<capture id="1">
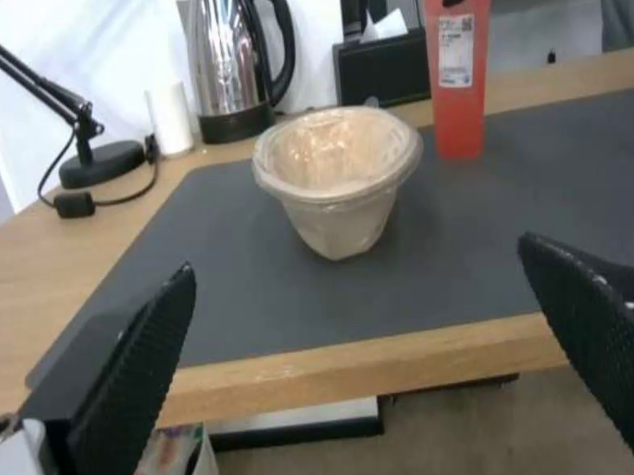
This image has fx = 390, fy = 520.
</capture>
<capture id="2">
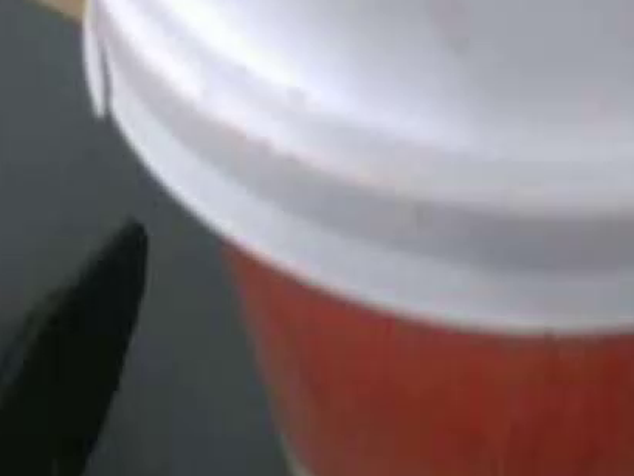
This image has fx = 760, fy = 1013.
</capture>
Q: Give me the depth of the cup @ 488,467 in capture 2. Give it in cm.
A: Approximately 7.2 centimeters
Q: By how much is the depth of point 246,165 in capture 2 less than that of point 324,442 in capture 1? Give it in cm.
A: 122.4 centimeters
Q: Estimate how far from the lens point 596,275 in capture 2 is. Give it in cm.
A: Approximately 5.1 centimeters
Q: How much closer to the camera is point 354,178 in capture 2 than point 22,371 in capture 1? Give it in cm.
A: 24.7 centimeters
